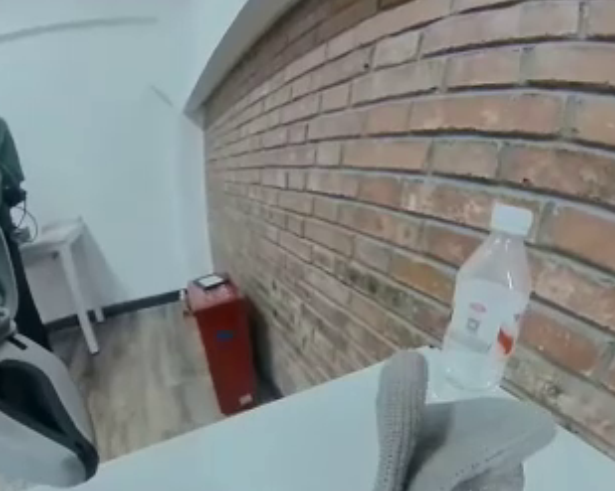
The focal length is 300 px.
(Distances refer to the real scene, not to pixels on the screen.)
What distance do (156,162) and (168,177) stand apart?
0.14m

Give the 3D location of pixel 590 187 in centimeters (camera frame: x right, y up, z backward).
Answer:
(26.8, 8.1, -22.8)

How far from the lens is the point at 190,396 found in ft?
4.62

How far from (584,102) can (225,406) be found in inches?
59.41

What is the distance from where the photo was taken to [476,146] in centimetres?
35.6

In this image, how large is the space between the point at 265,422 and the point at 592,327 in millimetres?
366

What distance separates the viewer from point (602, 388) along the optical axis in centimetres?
19.0

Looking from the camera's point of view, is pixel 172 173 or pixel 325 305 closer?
pixel 325 305

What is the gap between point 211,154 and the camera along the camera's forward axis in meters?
2.03

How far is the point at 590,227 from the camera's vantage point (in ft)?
0.74

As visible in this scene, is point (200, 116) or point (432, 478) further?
point (200, 116)

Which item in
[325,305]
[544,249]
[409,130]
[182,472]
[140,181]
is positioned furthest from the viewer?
[140,181]

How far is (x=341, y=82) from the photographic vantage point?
2.103ft

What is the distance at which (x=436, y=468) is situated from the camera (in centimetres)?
7.0

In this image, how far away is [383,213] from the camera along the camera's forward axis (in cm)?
53.1

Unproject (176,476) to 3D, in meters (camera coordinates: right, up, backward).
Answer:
(-0.135, -0.194, -0.223)

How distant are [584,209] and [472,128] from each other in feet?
0.59

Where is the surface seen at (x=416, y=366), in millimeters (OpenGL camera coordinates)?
(46, -51, -116)

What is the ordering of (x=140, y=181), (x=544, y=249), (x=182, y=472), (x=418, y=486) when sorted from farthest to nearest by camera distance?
(x=140, y=181) > (x=544, y=249) > (x=182, y=472) > (x=418, y=486)

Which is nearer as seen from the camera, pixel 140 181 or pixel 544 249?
pixel 544 249

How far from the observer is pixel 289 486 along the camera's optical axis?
0.21 meters

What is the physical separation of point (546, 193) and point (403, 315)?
302mm

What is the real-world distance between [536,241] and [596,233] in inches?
2.69
